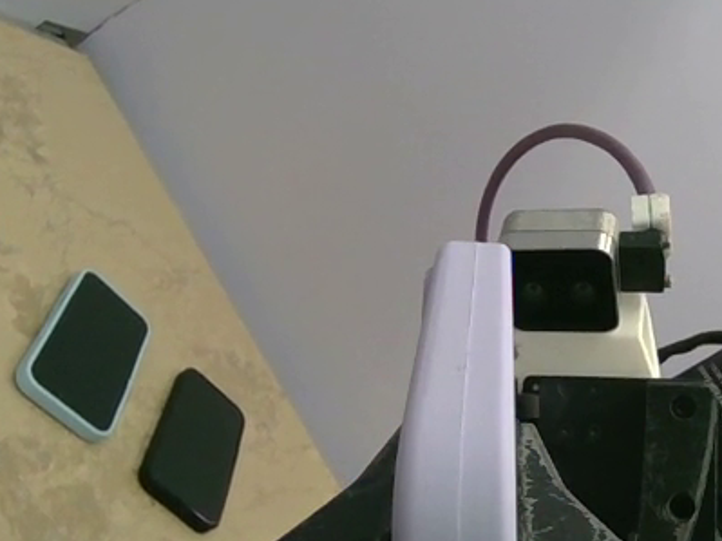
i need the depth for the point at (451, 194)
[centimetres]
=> 83.3
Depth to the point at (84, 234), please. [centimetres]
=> 72.9
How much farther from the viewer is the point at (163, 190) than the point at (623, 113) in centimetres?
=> 13.0
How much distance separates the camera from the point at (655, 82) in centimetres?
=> 76.8
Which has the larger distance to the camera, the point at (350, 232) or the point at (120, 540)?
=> point at (350, 232)
